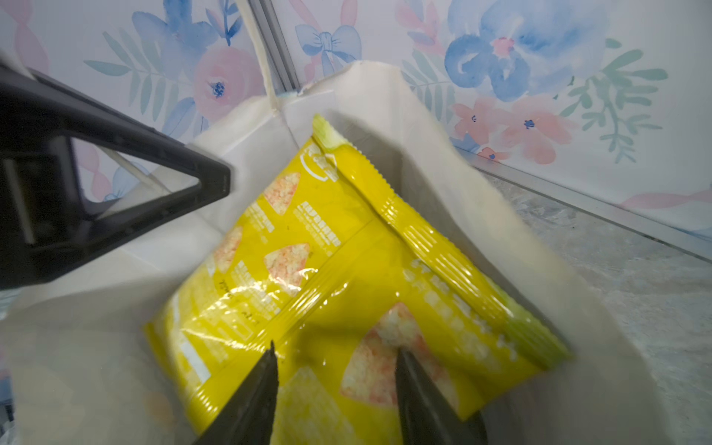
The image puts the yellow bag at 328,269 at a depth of 10.6 centimeters.
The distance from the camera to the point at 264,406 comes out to 7.7 centimeters.
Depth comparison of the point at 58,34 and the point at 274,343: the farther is the point at 58,34.
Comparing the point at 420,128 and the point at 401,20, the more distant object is the point at 401,20.
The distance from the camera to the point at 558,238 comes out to 31.2 centimeters.
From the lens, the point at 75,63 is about 30.7 centimeters away.
